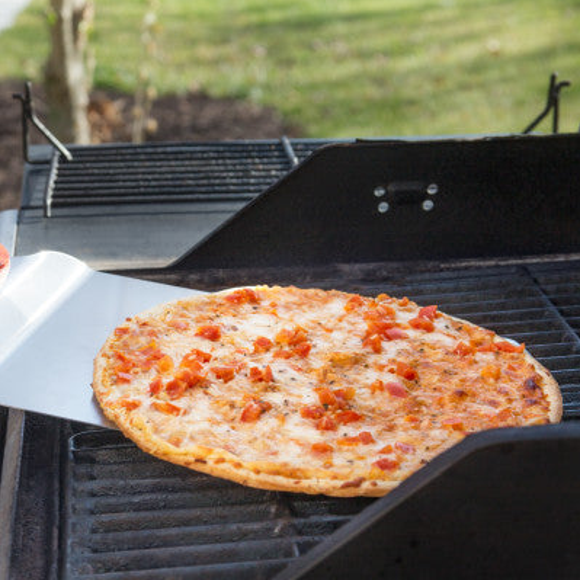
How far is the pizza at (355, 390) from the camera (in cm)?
82.5
